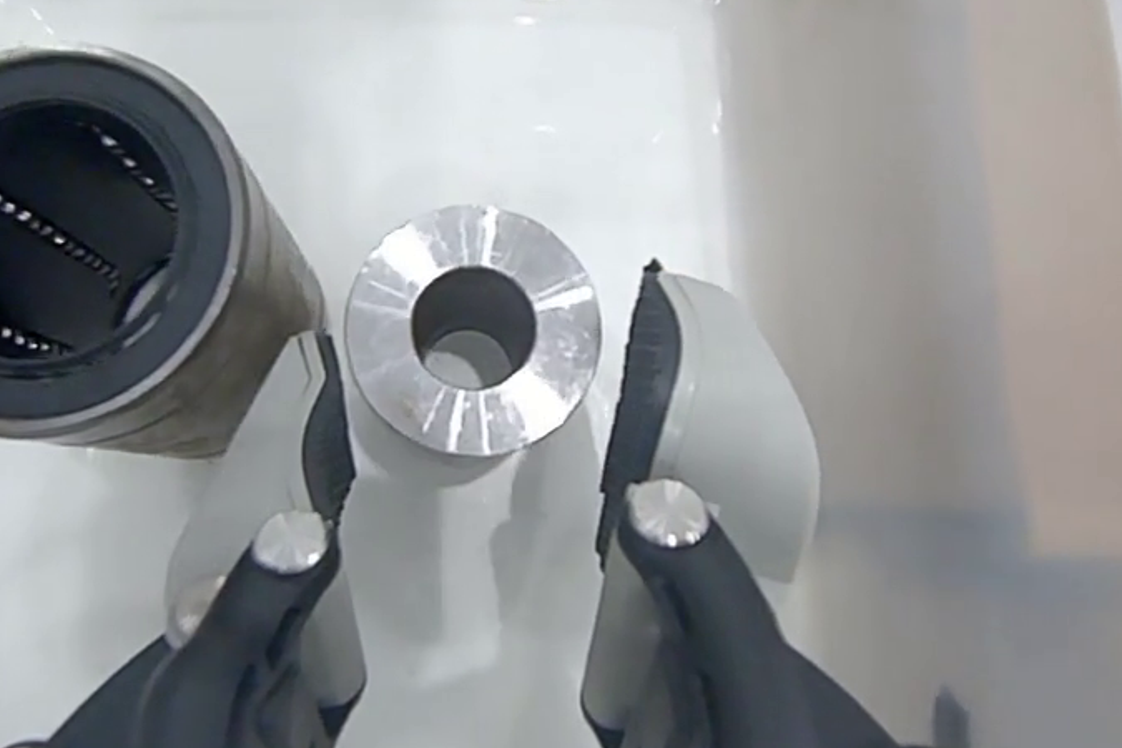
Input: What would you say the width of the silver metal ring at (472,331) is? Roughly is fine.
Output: The real-world width of the silver metal ring at (472,331) is close to 4 centimetres.
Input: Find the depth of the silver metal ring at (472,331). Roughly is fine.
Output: In this image, the depth of the silver metal ring at (472,331) is roughly 14 centimetres.
